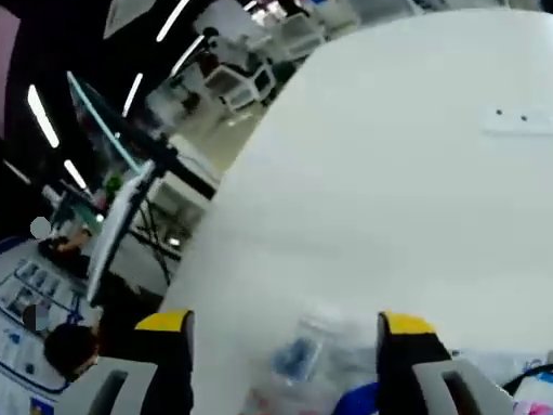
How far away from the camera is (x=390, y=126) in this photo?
0.25 m

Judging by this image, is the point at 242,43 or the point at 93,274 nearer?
the point at 93,274

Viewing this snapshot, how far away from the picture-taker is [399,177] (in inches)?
8.09

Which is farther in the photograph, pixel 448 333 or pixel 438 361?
pixel 448 333

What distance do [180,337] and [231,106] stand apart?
8.379 feet

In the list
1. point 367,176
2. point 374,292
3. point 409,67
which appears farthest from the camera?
point 409,67

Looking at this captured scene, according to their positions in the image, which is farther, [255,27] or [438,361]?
[255,27]

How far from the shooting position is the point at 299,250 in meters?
0.24

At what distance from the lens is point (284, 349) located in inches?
6.96

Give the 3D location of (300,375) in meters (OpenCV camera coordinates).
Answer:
(0.018, 0.131, 0.145)

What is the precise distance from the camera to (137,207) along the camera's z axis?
0.34 meters

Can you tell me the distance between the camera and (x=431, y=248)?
14.9 cm

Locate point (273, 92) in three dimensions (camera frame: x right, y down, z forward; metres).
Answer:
(-0.041, -1.270, 2.322)

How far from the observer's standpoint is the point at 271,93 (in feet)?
7.53

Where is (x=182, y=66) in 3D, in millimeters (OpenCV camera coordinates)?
(-2064, -3083, 4031)

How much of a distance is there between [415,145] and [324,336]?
0.697ft

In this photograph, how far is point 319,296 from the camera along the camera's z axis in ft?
0.63

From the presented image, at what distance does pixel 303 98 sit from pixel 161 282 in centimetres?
164.2

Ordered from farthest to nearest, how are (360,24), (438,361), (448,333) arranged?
(360,24)
(448,333)
(438,361)

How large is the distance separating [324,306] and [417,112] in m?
0.25

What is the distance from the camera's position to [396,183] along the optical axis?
20.4 centimetres

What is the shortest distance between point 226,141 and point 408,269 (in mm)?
3197

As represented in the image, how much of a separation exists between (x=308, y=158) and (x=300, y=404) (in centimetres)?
29.6
